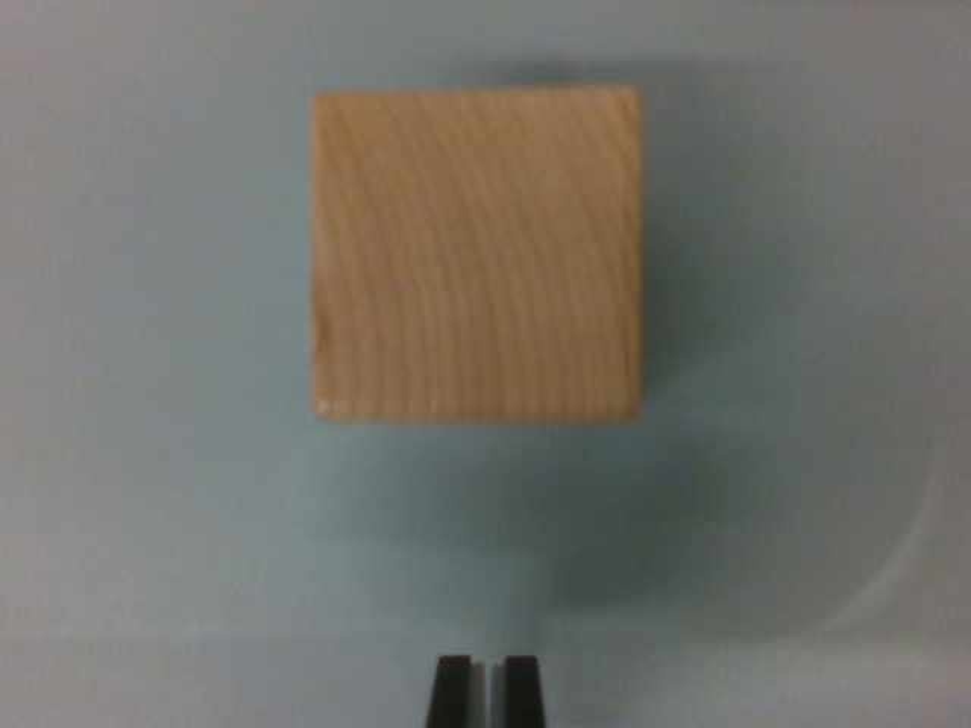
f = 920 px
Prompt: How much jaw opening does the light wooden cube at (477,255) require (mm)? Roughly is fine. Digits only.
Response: 43

